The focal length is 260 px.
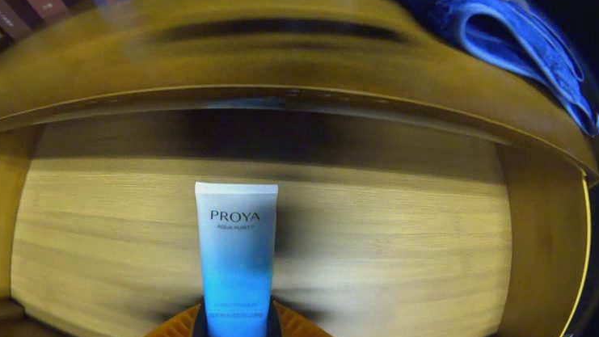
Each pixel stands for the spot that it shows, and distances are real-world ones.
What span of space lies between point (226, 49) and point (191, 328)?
137 millimetres

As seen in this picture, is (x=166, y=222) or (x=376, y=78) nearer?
(x=376, y=78)

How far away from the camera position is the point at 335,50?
9.8 centimetres

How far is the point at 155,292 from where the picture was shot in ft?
0.428

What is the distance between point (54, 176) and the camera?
0.147m

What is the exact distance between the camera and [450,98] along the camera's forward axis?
92mm

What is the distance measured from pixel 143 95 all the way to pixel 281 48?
5.7 centimetres

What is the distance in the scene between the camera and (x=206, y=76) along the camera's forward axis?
0.086 m

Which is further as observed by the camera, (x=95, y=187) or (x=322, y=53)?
(x=95, y=187)

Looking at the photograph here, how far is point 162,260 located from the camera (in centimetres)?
14.0

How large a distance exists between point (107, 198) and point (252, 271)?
0.127 m

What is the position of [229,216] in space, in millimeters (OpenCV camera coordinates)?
(-27, 21, 97)

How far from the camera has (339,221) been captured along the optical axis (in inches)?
6.30

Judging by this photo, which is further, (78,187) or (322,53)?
(78,187)

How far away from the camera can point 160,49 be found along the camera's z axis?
9.4 cm

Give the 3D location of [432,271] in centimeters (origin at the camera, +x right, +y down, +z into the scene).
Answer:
(9.6, 7.5, 15.4)

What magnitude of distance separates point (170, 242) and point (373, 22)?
0.189 meters
